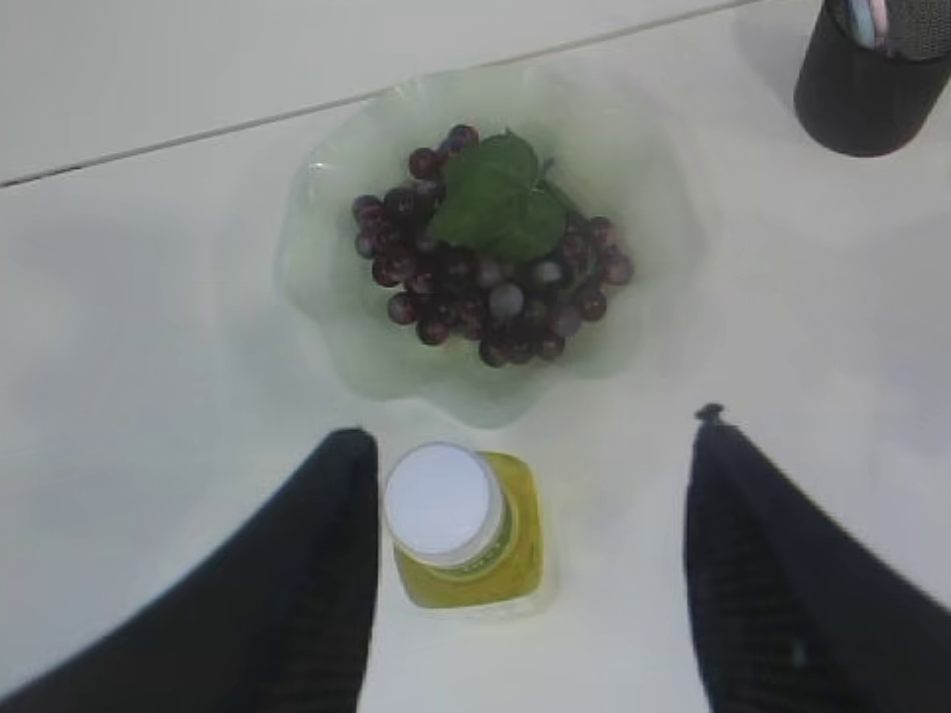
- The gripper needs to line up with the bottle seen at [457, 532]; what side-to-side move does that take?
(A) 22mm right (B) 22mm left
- (B)
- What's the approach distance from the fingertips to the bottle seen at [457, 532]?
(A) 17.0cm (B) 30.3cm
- (A)
